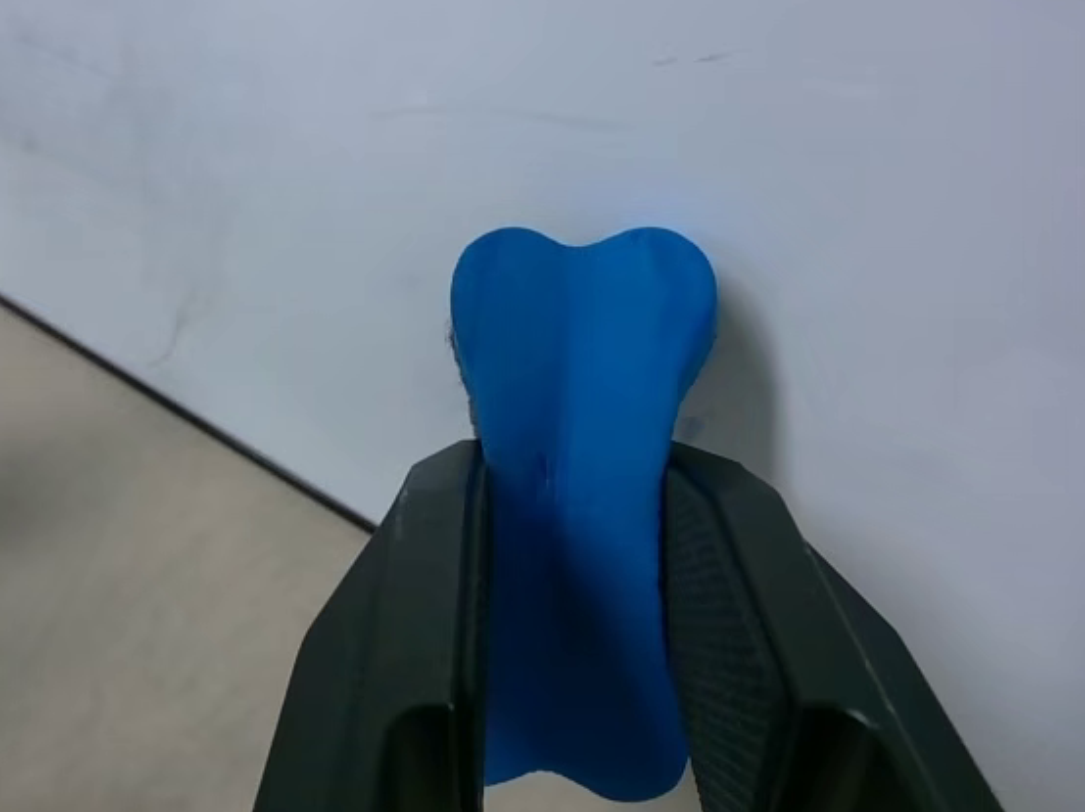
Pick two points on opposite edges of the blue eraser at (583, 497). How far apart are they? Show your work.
Physical size ≈ 6.4 cm
Endpoints: (583, 247), (583, 785)
Apparent size = 785 - 247 = 538 px
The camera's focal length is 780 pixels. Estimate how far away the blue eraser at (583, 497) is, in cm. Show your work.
Depth = focal length · physical size / apparent size = 780 · 6.4 / 538 = 9.3 cm
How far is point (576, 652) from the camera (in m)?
0.090
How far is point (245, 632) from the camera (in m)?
0.161
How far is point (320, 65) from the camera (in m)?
0.121
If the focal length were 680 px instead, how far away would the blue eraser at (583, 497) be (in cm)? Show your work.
Depth = focal length · physical size / apparent size = 680 · 6.4 / 538 = 8.1 cm
